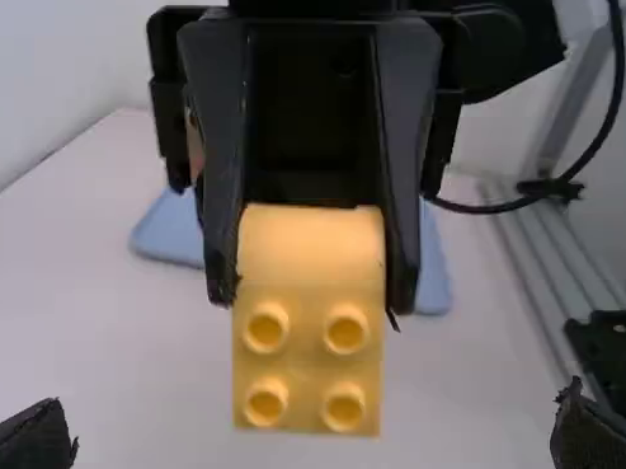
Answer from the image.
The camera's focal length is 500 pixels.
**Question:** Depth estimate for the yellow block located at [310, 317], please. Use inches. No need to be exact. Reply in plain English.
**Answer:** The distance from the camera to the yellow block located at [310, 317] is 4 inches.

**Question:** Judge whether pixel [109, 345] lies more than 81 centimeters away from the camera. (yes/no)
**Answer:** no

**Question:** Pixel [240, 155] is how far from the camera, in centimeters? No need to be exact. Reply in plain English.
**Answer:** The camera is separated from pixel [240, 155] by 11 centimeters.

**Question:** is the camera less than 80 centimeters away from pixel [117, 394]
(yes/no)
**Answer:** yes

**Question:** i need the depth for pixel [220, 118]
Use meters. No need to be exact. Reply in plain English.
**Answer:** Pixel [220, 118] sits 0.11 meters from the camera.

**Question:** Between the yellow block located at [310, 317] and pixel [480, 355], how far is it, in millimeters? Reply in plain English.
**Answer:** Between pixel [480, 355] and the yellow block located at [310, 317], the distance is 477 millimeters.

